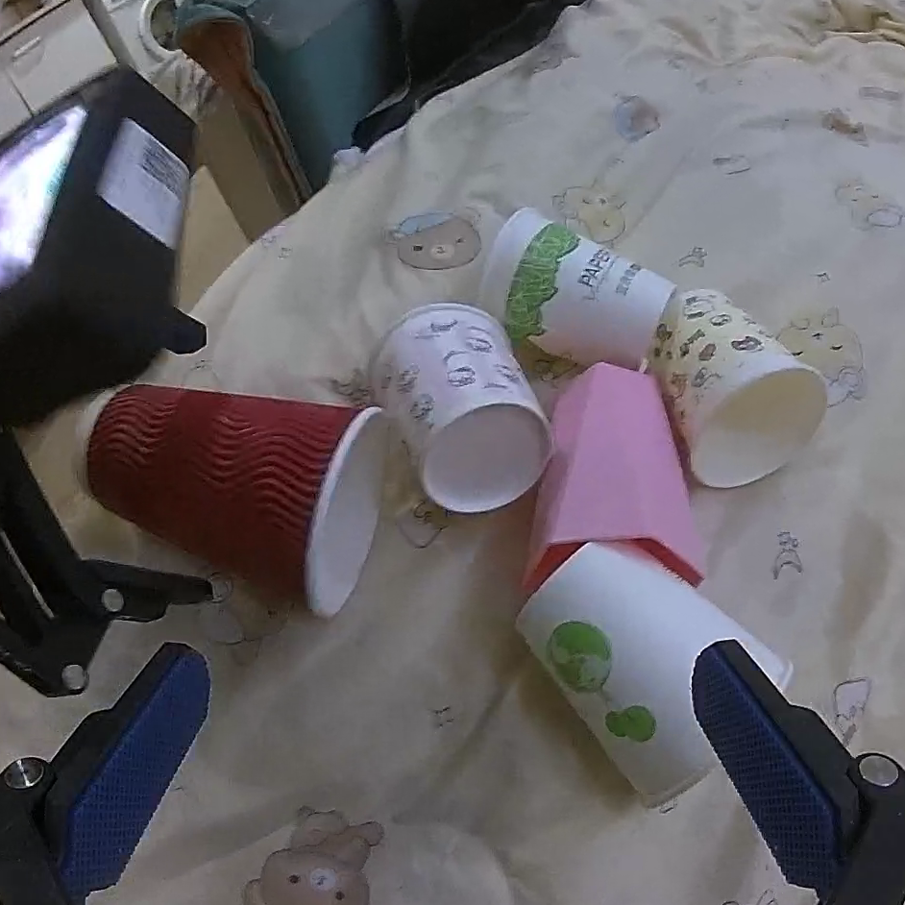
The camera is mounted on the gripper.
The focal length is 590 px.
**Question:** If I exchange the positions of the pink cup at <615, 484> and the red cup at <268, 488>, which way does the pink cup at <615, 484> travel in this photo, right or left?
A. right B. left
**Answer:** B

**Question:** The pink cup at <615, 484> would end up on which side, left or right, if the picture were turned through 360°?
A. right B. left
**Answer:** A

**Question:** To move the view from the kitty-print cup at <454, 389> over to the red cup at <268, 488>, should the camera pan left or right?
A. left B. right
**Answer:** A

